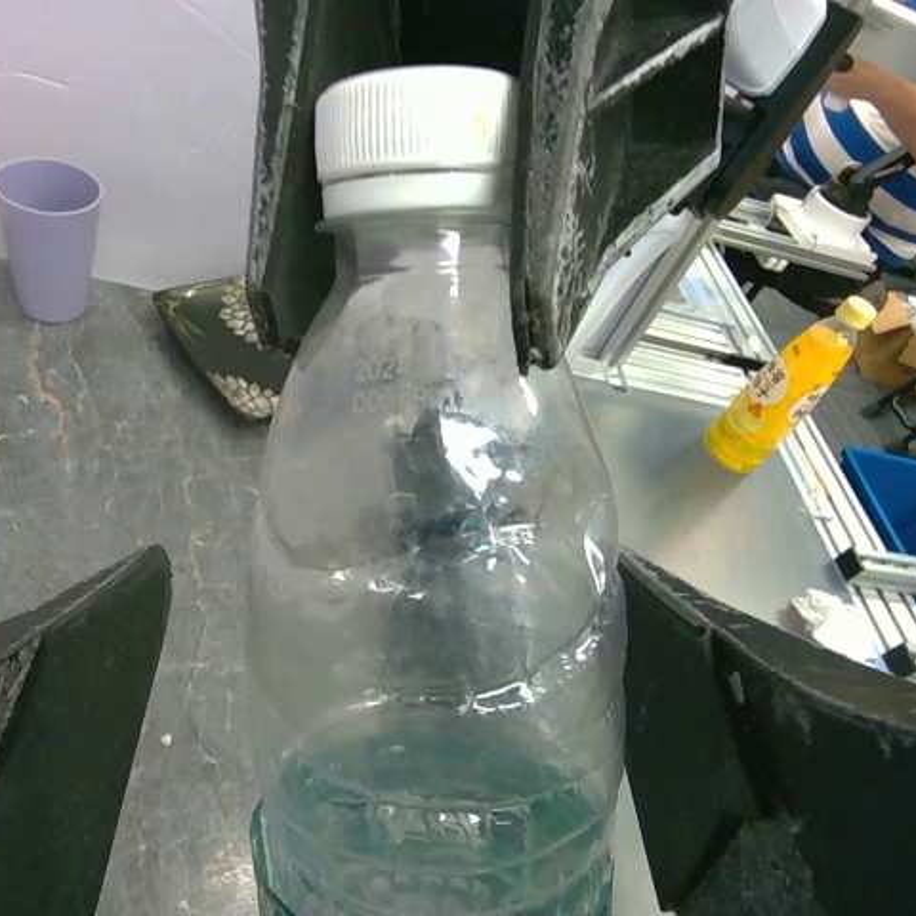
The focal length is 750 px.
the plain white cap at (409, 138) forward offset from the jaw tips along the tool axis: 0.5 inches
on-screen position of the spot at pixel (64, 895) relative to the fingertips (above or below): below
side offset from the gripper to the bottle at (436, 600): right: 0.3 inches
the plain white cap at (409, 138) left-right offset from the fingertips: right: 0.2 inches
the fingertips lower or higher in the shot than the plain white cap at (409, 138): lower
